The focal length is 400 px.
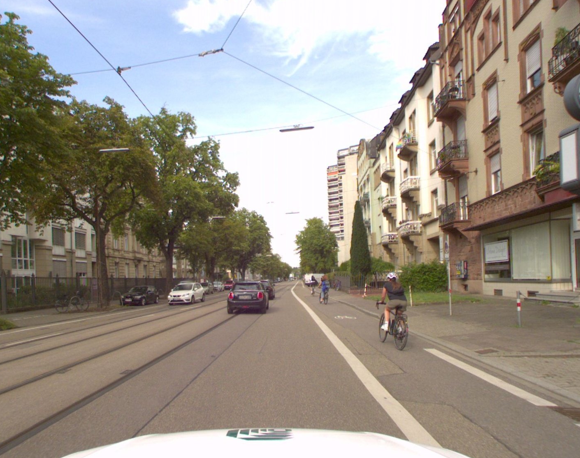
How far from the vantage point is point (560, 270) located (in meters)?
16.5

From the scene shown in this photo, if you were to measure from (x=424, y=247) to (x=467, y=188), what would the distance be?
7.49 metres

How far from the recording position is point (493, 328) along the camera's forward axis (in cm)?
1054

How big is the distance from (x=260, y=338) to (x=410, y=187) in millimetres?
28564

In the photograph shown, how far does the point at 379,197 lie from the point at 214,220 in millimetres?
21245

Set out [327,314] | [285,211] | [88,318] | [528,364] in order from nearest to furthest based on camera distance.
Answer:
[528,364]
[327,314]
[88,318]
[285,211]

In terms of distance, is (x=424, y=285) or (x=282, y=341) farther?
(x=424, y=285)

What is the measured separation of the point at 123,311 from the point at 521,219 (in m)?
20.0

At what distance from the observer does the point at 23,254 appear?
30917 mm

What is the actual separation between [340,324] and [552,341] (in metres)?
5.88

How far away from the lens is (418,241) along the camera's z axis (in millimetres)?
32214

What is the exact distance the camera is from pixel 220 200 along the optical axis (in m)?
35.9

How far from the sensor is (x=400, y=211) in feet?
130

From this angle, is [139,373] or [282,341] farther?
[282,341]

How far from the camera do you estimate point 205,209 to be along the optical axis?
34.1 metres

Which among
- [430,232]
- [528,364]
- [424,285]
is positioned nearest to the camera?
[528,364]

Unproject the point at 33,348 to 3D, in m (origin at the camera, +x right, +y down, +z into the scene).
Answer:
(-6.07, 2.76, 8.63)

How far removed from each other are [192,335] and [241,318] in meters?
4.61

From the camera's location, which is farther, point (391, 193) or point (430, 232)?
point (391, 193)

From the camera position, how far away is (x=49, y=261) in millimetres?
33529

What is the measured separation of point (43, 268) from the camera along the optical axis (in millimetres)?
32693

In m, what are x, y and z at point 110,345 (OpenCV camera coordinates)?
(-4.29, 2.71, 8.85)

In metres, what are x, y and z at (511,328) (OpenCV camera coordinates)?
(5.46, 2.50, 10.28)
